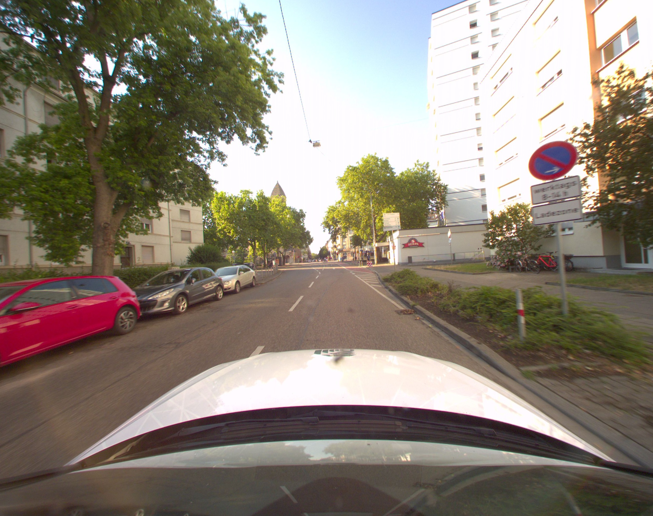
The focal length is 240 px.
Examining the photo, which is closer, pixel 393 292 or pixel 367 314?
pixel 367 314

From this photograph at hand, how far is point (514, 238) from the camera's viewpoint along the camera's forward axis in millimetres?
14289

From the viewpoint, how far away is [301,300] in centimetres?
921

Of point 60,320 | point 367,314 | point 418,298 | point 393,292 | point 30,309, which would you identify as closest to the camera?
point 30,309

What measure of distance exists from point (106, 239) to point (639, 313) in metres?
16.8

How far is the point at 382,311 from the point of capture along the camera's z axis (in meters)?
6.96

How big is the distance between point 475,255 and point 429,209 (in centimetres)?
1427

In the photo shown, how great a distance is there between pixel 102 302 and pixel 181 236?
113 ft

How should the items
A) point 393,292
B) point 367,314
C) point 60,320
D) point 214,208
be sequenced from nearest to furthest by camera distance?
point 60,320
point 367,314
point 393,292
point 214,208

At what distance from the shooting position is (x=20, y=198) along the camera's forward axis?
30.2 ft

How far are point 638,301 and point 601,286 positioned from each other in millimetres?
2047

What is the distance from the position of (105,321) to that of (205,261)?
24879 mm

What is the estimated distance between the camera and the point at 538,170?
3.99 metres

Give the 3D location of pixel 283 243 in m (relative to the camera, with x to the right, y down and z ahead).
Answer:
(-12.74, -3.58, 65.91)

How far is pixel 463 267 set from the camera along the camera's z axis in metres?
17.3

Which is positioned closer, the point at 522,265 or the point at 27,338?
the point at 27,338

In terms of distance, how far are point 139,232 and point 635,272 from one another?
853 inches

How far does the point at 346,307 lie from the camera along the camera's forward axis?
7528mm

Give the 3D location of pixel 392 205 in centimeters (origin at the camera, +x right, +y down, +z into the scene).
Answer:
(1007, -836, 4028)

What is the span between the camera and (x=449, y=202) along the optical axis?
4578 centimetres

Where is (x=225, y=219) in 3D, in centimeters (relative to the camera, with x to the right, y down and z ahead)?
(-1972, -684, 4582)

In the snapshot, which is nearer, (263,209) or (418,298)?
(418,298)

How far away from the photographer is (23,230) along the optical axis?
1456cm
